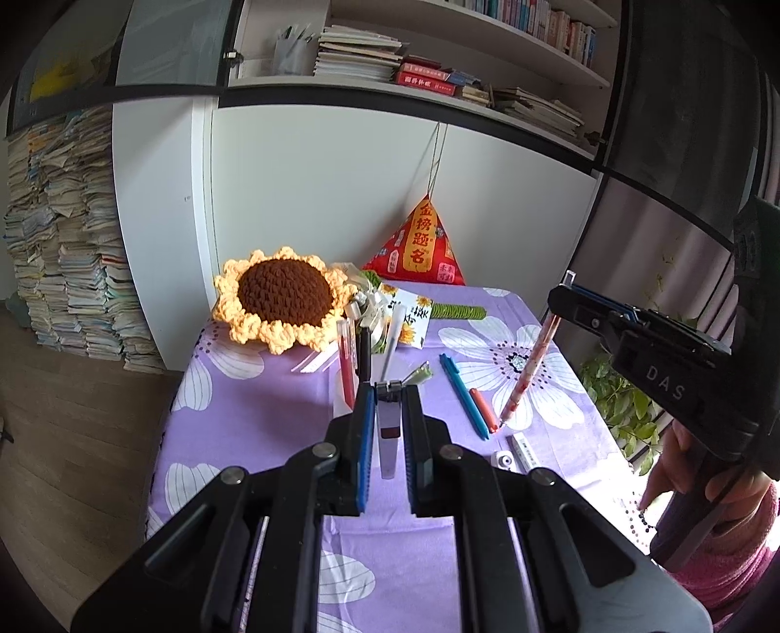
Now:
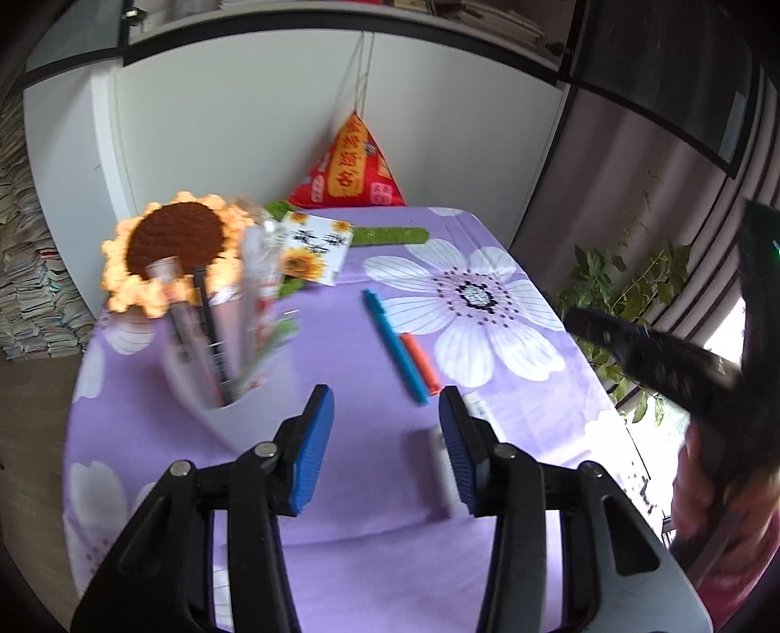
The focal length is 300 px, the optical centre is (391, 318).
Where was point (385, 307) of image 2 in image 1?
[458, 368]
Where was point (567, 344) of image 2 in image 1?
[586, 403]
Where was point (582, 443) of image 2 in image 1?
[594, 474]
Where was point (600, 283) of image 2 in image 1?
hidden
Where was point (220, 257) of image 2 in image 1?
[330, 313]
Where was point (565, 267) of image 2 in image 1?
[589, 339]
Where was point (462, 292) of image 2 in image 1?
[510, 361]
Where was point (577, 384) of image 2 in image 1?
[592, 433]
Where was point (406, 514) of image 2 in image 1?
hidden
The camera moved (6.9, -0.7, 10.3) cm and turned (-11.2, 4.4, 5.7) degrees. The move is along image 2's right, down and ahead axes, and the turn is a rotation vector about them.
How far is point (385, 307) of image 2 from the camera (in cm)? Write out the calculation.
In image 1: (458, 368)
Lens distortion: small
Without the rotation = (458, 368) rotated by (11.2, -4.4, -5.7) degrees = (435, 303)
Parallax in x = 435 − 385 = 50 px
Pixels from centre = 435 − 391 = 44 px
Depth = (focal length × move right − pixels from centre × move ahead) / parallax = (300 × 6.9 − 44 × 10.3) / 50 = (2070 − 453.2) / 50 = 1616.8 / 50 = 32.3 cm
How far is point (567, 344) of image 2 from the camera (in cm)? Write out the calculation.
In image 1: (586, 403)
Lens distortion: too large to triangulate
Depth by eye ≈ 32.6 cm
